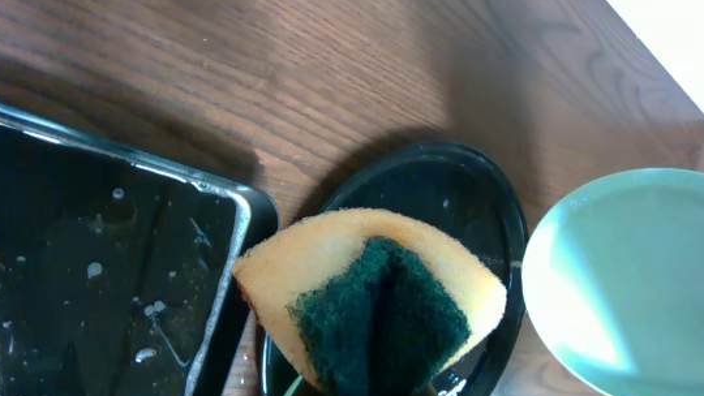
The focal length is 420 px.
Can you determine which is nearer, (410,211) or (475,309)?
(475,309)

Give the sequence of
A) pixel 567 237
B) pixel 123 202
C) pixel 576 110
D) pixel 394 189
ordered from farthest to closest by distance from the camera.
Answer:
1. pixel 576 110
2. pixel 394 189
3. pixel 567 237
4. pixel 123 202

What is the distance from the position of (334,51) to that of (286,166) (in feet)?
0.338

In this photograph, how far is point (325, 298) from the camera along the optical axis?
0.071 m

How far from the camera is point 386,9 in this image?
1.235ft

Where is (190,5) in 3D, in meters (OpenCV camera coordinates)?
(-0.106, -0.127, 0.285)

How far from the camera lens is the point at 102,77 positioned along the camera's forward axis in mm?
262

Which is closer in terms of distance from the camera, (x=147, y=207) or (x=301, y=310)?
(x=301, y=310)

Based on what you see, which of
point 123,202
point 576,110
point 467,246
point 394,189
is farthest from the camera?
point 576,110

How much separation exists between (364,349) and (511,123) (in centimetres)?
48.6

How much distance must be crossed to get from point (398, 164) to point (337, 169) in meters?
0.060

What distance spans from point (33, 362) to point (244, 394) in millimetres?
150

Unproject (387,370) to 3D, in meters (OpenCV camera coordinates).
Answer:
(0.006, 0.029, 0.070)

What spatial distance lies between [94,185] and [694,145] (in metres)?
1.085

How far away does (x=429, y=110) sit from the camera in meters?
0.422

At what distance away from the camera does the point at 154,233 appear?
28.7 centimetres

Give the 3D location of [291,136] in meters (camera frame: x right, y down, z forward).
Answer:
(-0.048, -0.049, 0.340)

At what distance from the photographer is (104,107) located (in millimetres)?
265

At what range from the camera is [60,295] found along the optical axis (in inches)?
10.26

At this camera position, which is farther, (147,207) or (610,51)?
(610,51)

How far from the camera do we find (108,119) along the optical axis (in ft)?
0.876

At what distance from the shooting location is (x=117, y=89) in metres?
0.268

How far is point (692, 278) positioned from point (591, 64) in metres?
0.386
